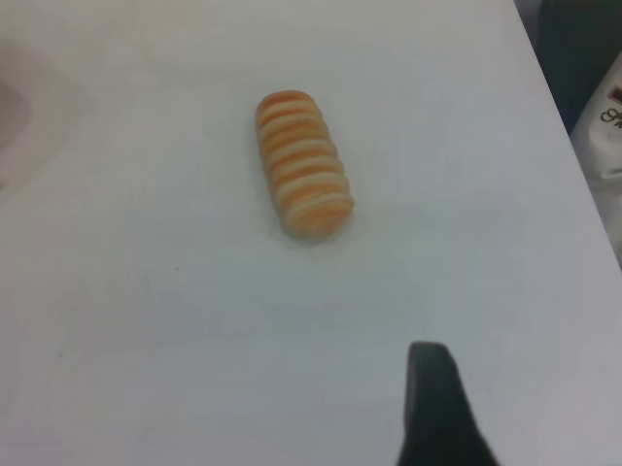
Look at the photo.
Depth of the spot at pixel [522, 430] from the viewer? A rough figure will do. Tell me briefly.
The depth of the spot at pixel [522, 430] is 41 centimetres.

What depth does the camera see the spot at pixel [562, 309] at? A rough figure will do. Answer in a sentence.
From the viewpoint of this photo, the spot at pixel [562, 309] is 46 centimetres away.

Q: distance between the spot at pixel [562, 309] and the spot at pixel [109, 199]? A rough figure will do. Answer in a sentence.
The segment joining the spot at pixel [562, 309] and the spot at pixel [109, 199] has a length of 38 centimetres.

